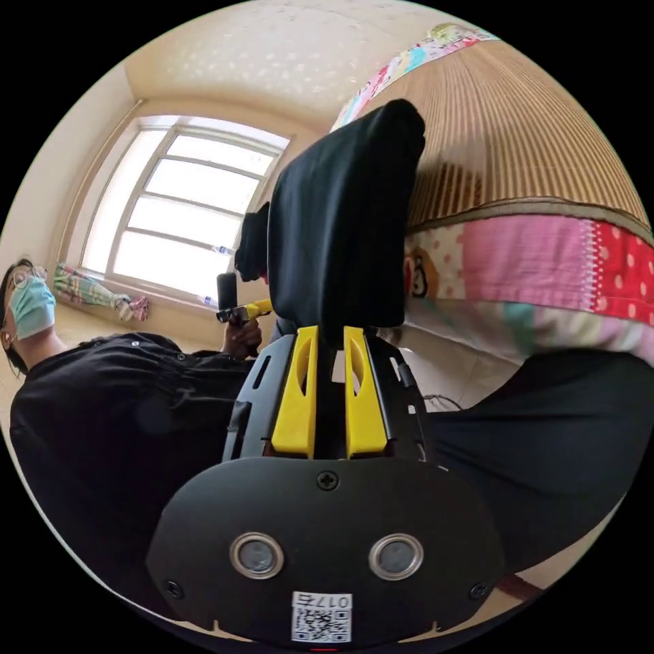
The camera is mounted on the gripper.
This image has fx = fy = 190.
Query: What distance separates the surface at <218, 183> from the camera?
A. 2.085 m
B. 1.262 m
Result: B. 1.262 m
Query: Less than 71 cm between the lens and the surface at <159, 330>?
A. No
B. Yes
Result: A. No
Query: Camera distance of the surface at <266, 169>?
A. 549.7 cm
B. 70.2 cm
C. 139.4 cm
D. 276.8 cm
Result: C. 139.4 cm
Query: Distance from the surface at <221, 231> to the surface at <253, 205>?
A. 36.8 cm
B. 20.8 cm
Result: A. 36.8 cm
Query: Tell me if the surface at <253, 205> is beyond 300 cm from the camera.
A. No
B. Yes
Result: A. No
